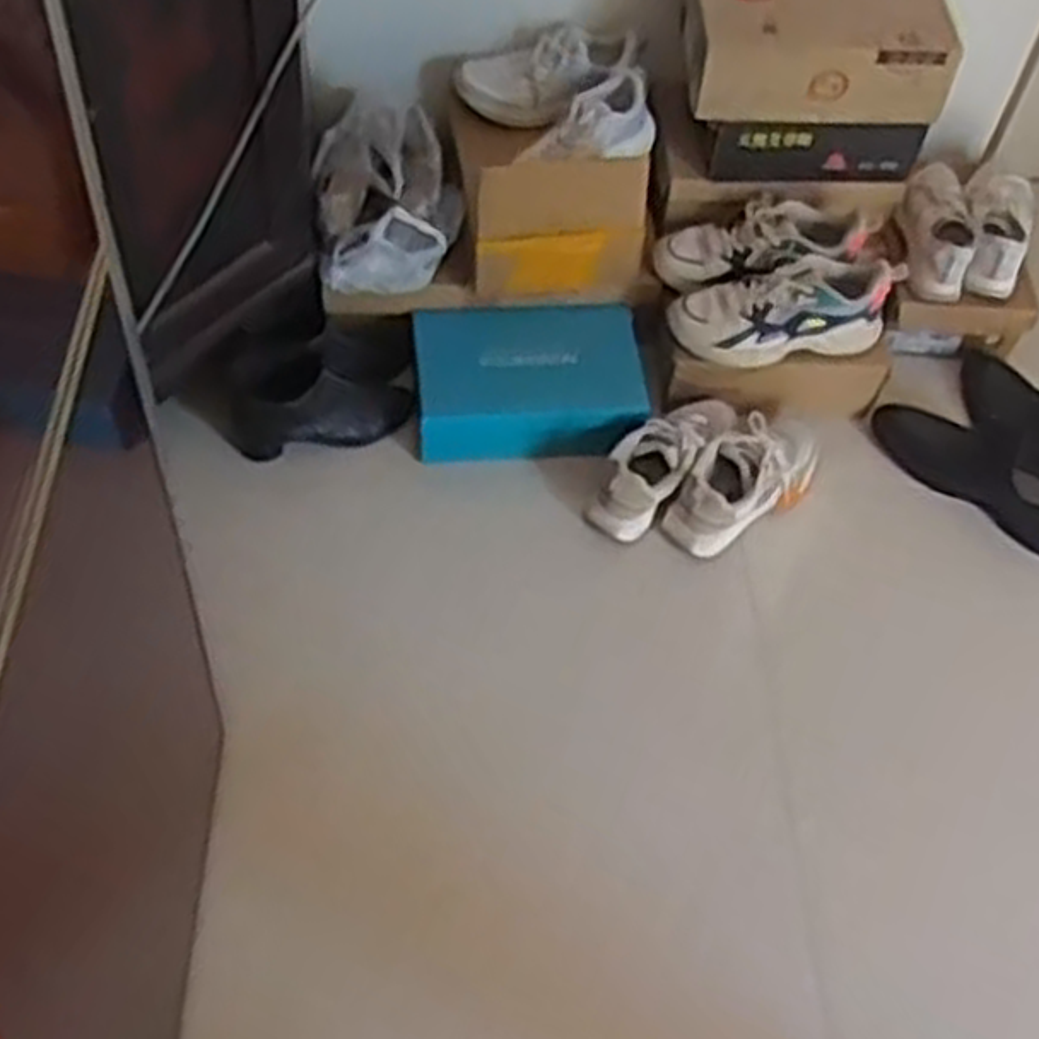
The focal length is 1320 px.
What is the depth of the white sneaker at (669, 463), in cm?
169.8
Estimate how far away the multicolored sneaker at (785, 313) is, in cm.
174.0
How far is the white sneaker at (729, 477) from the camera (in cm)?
172.2
